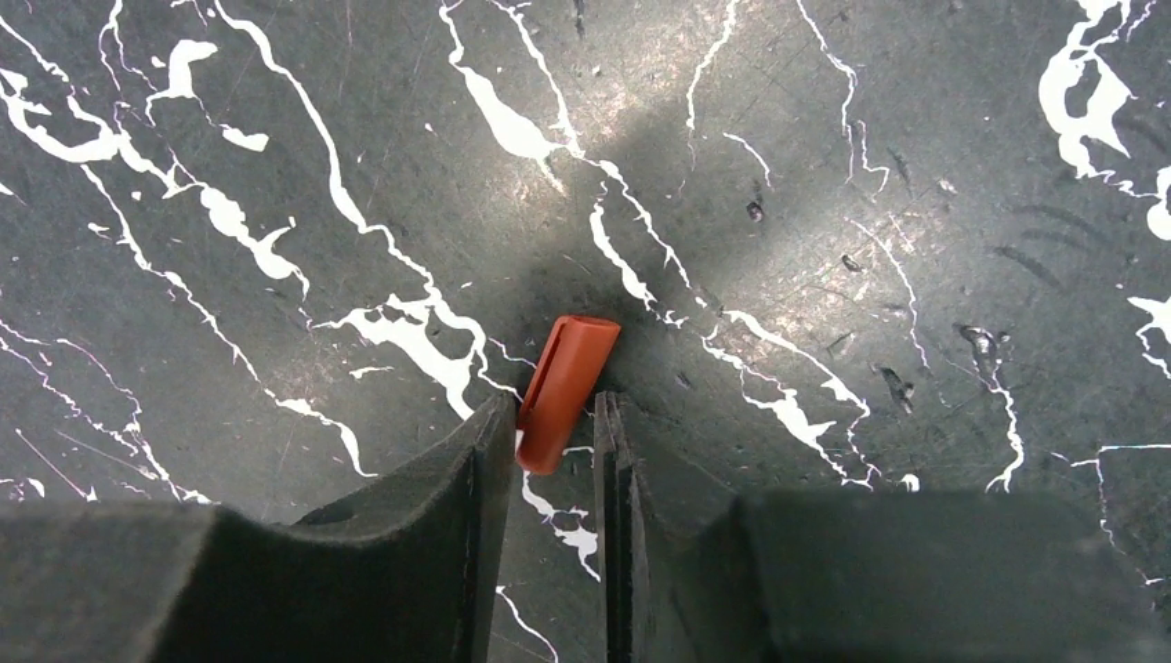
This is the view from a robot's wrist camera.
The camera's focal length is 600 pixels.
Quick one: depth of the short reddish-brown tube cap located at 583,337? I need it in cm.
13.8 centimeters
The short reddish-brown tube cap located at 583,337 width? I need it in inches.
0.5 inches
